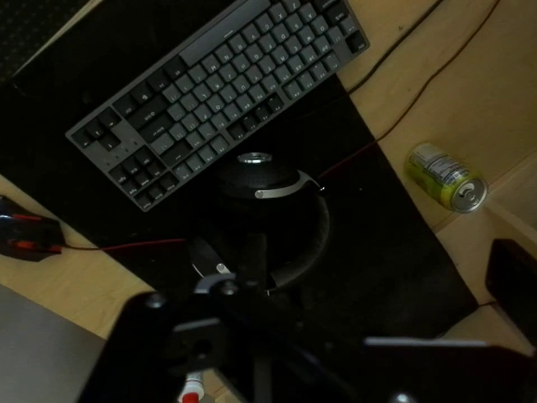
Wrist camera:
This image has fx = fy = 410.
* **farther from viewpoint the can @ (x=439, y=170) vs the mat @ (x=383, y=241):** mat
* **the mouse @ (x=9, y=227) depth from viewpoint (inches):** 19.8
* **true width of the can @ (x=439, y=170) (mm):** 61
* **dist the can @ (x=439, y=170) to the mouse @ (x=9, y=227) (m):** 0.551
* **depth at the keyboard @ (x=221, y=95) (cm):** 48.7
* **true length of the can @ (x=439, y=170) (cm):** 12.7
